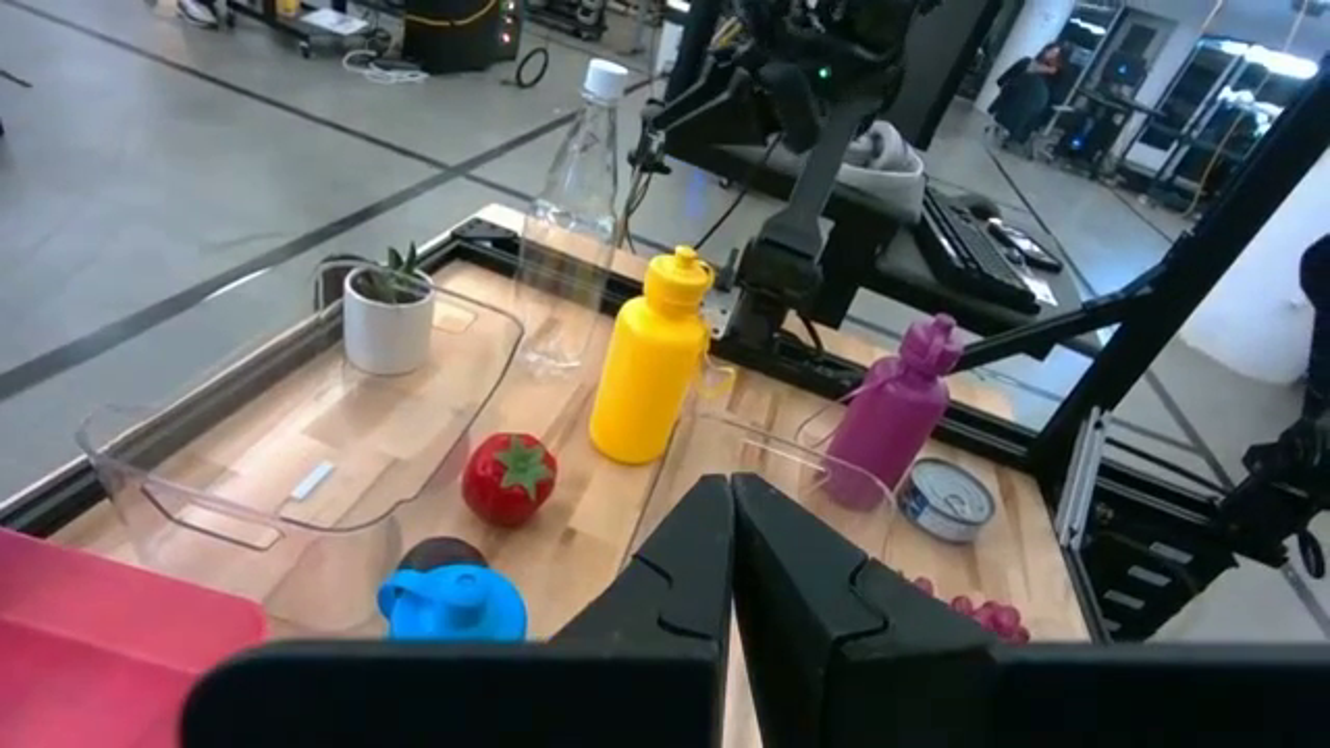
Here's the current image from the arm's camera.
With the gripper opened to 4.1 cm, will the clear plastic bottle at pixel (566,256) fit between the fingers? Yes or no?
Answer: no
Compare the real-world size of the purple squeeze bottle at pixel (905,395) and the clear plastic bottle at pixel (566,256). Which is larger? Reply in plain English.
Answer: That would be the clear plastic bottle.
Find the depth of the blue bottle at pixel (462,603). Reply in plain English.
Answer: Looks like 22.6 cm.
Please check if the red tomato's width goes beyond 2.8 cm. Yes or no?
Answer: yes
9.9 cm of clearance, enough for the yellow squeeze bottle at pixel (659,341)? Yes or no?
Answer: yes
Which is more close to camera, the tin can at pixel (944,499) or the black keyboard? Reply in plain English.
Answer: The tin can, I think.
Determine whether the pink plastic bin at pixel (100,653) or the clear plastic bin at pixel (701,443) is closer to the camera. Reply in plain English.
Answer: the pink plastic bin
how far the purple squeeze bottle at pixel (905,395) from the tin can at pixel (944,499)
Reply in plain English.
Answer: Around 13.5 cm.
